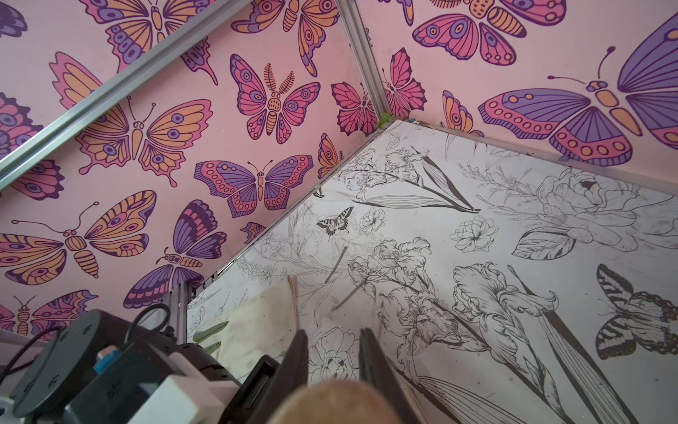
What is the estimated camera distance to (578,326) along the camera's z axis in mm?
252

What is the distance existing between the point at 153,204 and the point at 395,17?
25.62 inches

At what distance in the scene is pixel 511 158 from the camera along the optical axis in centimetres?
41.3

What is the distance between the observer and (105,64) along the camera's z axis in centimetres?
42.6

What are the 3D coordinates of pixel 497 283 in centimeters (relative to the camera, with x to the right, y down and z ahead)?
(21.3, 9.1, 31.0)

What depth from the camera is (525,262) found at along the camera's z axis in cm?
31.0

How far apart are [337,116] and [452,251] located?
46.7 centimetres

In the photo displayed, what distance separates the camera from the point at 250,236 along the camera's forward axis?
700 mm

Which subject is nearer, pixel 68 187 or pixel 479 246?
pixel 479 246

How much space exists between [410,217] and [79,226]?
67.9cm

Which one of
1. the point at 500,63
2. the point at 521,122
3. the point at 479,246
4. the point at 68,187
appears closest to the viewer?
the point at 479,246

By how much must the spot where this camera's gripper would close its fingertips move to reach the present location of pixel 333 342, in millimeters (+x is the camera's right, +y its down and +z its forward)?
(1, 139, 268)

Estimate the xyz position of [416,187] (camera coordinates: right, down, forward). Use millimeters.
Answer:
(166, -40, 475)

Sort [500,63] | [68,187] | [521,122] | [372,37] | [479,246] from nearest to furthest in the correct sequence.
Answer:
[479,246]
[500,63]
[521,122]
[68,187]
[372,37]

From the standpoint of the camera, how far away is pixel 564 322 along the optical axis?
259 mm

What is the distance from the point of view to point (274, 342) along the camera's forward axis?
0.40 m

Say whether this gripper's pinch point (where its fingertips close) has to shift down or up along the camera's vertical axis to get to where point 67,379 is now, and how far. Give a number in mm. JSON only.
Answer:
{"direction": "down", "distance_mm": 40}

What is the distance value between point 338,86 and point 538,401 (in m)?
0.66

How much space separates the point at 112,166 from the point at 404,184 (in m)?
0.60

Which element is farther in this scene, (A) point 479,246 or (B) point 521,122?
(B) point 521,122

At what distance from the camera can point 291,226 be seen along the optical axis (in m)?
0.59

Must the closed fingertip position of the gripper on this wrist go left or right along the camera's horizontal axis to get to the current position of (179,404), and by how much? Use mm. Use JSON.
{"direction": "left", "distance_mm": 61}

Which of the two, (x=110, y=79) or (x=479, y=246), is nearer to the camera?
(x=479, y=246)

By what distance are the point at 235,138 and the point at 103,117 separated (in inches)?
9.22

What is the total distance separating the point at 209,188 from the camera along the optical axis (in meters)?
0.59

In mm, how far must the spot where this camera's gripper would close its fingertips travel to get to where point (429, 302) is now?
283

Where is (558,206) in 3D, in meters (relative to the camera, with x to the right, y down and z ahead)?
(0.314, -0.002, 0.332)
